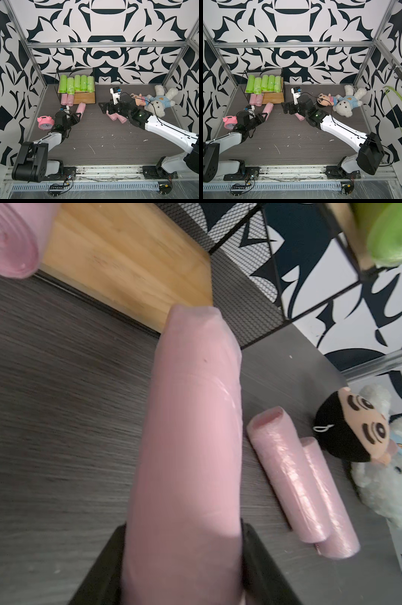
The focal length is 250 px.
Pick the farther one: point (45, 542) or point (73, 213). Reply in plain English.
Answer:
The farther one is point (73, 213).
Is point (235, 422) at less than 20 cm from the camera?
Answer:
yes
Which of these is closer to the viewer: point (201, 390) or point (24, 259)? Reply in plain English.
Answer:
Point (201, 390).
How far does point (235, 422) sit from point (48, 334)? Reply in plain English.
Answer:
roughly 14.3 cm
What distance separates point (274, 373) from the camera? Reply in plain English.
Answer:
Somewhere near 42.6 cm.
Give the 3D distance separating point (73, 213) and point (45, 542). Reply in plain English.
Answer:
That's roughly 21.7 cm.
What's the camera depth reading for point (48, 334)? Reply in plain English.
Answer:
Roughly 16.2 cm.
